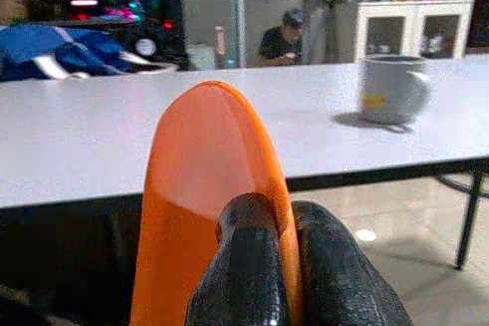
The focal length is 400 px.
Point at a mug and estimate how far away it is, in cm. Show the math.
Position in the image: (396, 87)
Edges: (362, 89), (429, 89)
Apparent size = 429 - 362 = 67 px
True size: about 8.3 cm
Distance = focal length * true size / apparent size = 400 * 8.3 / 67 = 49.6 cm
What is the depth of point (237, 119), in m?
0.119
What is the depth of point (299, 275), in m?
0.070
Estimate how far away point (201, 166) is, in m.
0.148
